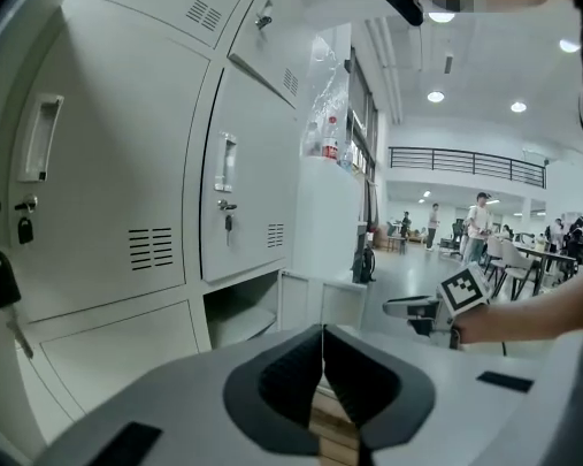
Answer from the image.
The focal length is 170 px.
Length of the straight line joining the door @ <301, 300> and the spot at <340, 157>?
673 mm
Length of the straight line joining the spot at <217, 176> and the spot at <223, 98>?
155 mm
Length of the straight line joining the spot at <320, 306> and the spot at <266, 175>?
381 mm
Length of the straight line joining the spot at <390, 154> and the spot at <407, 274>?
3695 mm
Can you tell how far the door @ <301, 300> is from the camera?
498 mm
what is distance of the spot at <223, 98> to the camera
283 mm
